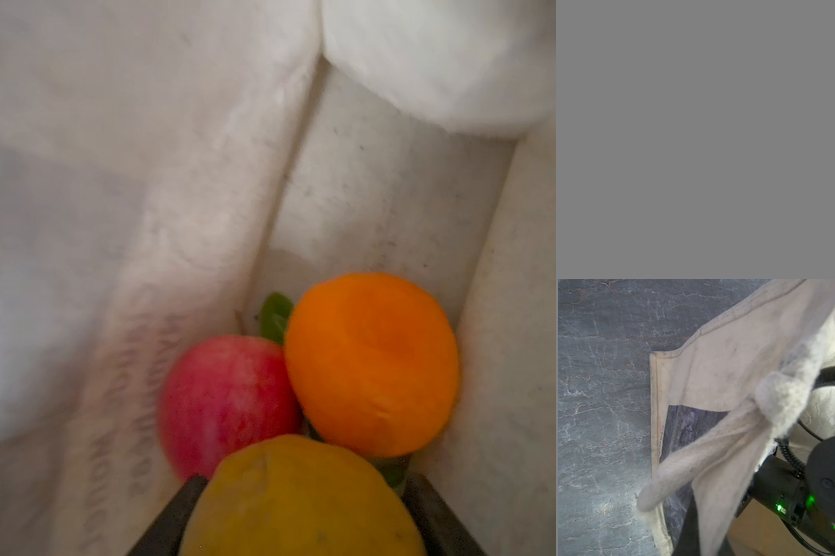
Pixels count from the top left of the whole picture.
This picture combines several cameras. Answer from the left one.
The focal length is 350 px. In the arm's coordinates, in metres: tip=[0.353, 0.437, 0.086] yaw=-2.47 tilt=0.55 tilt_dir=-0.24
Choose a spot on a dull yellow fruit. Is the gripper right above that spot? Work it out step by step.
Dull yellow fruit: at (302, 534)
Where the gripper would land: (299, 496)
Offset right in the image ~ 0.010 m
Offset up in the image ~ 0.010 m, after correcting for the viewing angle (in raw pixels, the point is below the landing spot)
Image right, in the arm's axes = (cos(yaw), sin(yaw)) = (cos(-2.47), sin(-2.47)) = (-0.783, -0.622)
Image up, in the arm's axes = (-sin(yaw), cos(yaw)) = (0.622, -0.783)
Move = offset right * image right + offset up * image up = 0.010 * (-0.783, -0.622) + 0.010 * (0.622, -0.783) = (-0.002, -0.014) m
Goal = tip + move = (0.353, 0.437) + (-0.002, -0.014) = (0.351, 0.423) m
Distance to move = sqrt((-0.002)**2 + (-0.014)**2) = 0.014 m
Lined up (within 0.02 m)? 0.014 < 0.02, so yes
